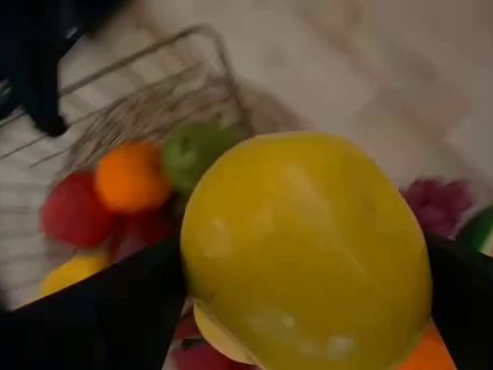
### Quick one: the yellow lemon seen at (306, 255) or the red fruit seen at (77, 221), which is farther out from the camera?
The red fruit.

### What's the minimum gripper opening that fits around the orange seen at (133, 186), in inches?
2.5 inches.

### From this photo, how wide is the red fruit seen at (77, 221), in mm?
61 millimeters.

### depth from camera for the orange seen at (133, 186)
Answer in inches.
12.4 inches.

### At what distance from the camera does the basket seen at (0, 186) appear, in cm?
45.3 centimeters.

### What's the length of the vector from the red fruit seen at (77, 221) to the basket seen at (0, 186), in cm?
22.8 centimeters.

